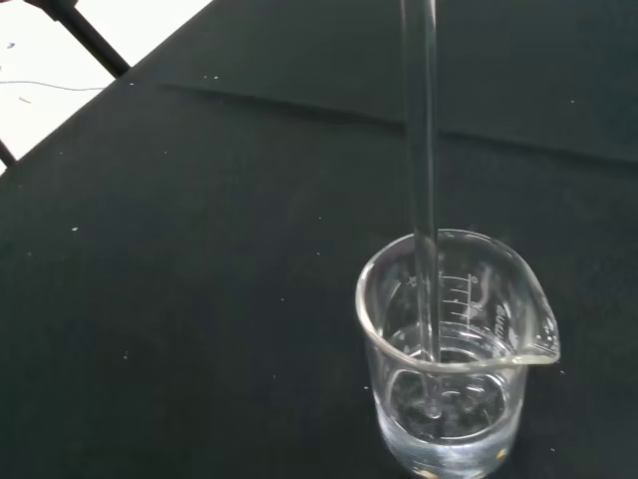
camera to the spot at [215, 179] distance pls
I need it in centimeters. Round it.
45
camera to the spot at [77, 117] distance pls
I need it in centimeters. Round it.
53
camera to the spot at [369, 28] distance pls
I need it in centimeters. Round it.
57
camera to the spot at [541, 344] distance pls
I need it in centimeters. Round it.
21
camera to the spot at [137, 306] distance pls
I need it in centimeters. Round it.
37
